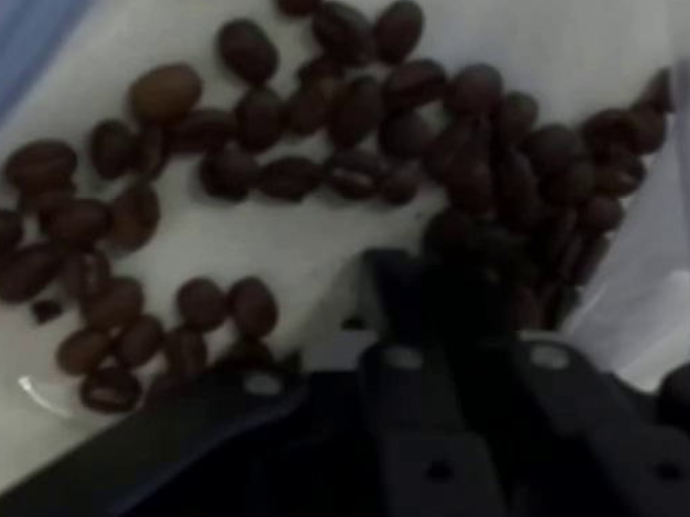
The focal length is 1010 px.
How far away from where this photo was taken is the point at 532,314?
0.605 feet

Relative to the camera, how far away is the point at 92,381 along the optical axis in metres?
0.159

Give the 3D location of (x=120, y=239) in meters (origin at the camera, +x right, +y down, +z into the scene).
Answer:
(-0.034, -0.003, 0.149)

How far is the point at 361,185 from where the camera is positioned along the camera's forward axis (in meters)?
0.161

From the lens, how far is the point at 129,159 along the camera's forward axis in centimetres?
14.5

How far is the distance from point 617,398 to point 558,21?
0.230ft

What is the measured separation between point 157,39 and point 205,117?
0.53 inches

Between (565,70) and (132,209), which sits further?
(565,70)

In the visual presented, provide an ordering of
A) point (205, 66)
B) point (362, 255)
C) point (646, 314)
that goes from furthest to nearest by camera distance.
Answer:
point (646, 314)
point (362, 255)
point (205, 66)

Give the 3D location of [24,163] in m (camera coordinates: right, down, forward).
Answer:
(-0.046, -0.013, 0.139)

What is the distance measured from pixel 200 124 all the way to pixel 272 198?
0.018 metres

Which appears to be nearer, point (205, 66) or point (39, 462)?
point (205, 66)

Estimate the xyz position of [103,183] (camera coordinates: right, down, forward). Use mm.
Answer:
(-36, -11, 145)

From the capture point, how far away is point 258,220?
0.159m

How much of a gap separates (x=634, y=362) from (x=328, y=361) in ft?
0.220

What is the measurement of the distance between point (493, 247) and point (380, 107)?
0.112 ft

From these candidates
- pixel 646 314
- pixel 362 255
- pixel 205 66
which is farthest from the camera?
pixel 646 314

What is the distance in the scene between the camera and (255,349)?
16.7 cm

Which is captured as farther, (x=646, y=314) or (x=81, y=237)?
(x=646, y=314)

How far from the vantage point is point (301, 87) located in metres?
0.152

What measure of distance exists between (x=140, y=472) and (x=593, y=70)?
0.358 feet

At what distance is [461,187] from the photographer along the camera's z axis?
0.169 metres

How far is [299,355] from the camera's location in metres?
0.172
